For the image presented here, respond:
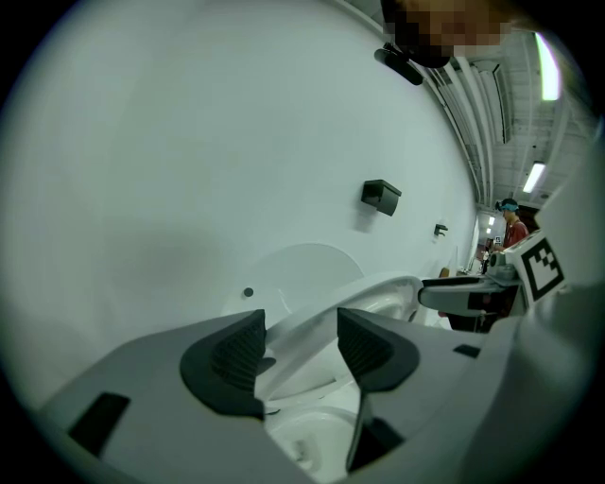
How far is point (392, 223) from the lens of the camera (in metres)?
0.768

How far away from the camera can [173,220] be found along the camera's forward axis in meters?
0.370

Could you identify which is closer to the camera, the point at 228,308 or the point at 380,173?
the point at 228,308

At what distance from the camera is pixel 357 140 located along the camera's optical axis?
55.0 centimetres

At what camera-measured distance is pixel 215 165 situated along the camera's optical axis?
15.13 inches

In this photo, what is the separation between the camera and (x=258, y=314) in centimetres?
8.7

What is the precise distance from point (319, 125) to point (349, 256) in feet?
1.716

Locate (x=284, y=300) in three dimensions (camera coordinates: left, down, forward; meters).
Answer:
(0.029, 0.108, 0.245)

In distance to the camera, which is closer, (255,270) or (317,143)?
(255,270)

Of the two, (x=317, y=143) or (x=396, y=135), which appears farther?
(x=396, y=135)

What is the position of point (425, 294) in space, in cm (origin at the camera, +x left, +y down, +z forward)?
(-14.5, 6.3, 12.7)

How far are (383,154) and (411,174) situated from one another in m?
0.330

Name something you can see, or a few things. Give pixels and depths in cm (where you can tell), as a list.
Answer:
- lid (303, 270): 26.0 cm
- seat (379, 291)

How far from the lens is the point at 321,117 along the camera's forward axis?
1.530 ft

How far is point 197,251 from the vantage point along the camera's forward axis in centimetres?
42.3

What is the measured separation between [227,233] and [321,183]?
399 mm

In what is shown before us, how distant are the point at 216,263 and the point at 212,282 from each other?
7.7 cm

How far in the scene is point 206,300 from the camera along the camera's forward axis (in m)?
0.465
